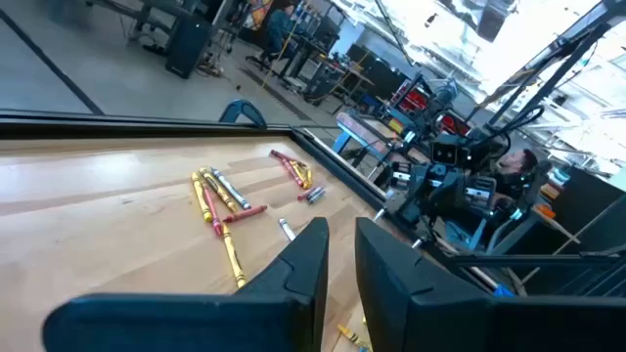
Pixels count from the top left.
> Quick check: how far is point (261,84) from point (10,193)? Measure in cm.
About 433.0 cm
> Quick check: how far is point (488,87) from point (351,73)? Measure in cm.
About 185.7 cm
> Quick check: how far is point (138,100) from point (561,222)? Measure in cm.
About 465.0 cm
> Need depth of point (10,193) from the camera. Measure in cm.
About 26.0 cm
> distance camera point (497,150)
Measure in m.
About 0.599 m
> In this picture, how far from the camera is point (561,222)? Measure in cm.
About 375.8 cm
